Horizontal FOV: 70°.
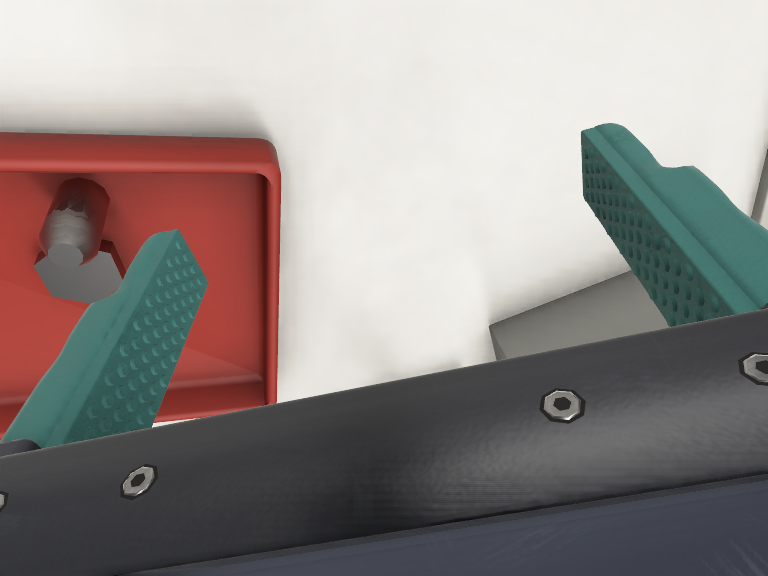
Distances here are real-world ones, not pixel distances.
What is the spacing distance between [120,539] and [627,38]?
37.7cm

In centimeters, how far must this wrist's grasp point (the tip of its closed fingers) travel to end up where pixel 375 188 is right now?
21.7

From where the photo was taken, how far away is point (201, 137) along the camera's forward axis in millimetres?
308

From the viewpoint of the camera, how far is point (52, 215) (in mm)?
279

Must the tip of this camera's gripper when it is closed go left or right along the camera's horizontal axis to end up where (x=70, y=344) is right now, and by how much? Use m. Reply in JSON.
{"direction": "left", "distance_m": 0.067}

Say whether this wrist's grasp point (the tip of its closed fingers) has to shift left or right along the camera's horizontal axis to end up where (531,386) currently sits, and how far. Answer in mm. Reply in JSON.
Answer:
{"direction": "right", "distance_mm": 18}

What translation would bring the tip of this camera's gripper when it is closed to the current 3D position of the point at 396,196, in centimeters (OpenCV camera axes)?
(1.0, -4.2, 22.0)

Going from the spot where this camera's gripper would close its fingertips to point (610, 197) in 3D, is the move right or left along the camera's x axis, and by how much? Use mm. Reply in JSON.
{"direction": "right", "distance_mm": 53}

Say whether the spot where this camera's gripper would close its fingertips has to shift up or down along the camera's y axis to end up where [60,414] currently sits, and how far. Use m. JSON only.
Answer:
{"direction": "down", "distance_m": 0.044}

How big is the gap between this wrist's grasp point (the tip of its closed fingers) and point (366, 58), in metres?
0.189

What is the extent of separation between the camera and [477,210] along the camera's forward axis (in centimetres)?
39.6

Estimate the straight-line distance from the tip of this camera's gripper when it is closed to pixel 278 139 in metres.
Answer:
0.197

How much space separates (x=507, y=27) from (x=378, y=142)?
0.099 meters

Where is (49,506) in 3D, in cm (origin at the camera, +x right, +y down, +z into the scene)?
(-4.1, 2.7, 6.6)

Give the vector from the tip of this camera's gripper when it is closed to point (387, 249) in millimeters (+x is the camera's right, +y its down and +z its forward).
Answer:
(4, -7, 249)

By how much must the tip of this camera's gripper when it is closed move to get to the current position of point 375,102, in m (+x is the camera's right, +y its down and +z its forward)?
(-0.004, -0.090, 0.173)

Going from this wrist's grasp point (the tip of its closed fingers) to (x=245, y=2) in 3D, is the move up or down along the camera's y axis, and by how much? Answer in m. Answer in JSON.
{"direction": "up", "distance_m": 0.123}

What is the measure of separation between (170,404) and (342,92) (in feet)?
0.878

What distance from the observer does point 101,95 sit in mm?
286

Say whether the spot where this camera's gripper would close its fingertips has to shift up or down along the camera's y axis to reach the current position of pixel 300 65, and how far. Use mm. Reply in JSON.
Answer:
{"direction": "up", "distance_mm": 102}
